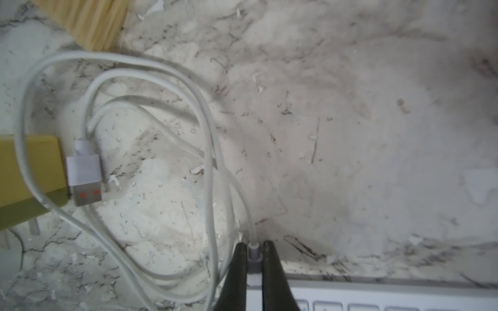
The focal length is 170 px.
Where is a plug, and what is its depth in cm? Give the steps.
Location: (82, 164)
Edges: (80, 140), (87, 204)
Size in the image = √((87 - 80)² + (204 - 140)²) = 64 px
Actual size ≈ 3.7 cm
Distance from the camera = focal length × actual size / size in the image = 170 × 3.7 / 64 = 9.8 cm
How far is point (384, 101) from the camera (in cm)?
7.4
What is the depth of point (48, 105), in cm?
11.0
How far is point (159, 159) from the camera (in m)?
0.10
